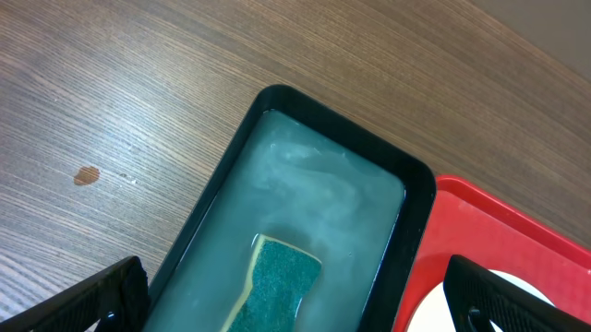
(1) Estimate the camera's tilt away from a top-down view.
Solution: 19°.
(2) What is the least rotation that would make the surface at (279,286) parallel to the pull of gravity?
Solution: 86°.
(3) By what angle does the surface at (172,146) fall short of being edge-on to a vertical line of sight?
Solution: 90°.
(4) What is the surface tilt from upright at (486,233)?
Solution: 88°.
